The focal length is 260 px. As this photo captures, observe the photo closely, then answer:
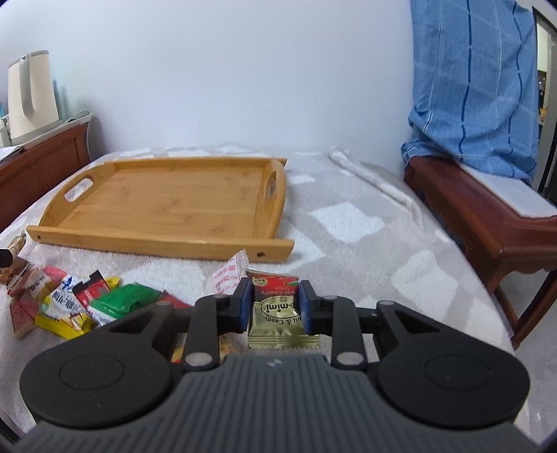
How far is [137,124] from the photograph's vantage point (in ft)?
2.194

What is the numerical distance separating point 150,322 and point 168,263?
20.0 cm

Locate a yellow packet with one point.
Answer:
(59, 324)

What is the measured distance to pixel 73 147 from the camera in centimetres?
56.5

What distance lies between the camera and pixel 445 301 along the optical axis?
233 mm

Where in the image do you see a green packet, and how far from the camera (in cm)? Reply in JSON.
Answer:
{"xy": [122, 301], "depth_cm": 17.7}

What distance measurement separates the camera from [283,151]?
656 millimetres

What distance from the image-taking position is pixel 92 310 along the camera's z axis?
16.4cm

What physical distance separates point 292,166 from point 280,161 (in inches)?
3.01

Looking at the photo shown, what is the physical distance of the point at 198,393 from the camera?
4.4 centimetres

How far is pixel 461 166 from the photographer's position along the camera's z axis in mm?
512

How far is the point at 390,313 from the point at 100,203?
416mm

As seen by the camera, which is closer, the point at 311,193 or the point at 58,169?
the point at 311,193

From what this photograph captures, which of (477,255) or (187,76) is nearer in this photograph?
(477,255)

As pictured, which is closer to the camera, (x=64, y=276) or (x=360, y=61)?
(x=64, y=276)

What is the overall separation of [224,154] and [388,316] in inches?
22.73

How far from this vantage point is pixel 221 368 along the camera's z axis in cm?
5.3

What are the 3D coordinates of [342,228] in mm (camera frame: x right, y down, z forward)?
(85, 7, 328)

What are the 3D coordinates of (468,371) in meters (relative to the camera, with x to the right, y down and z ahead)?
(0.047, 0.036, 0.042)
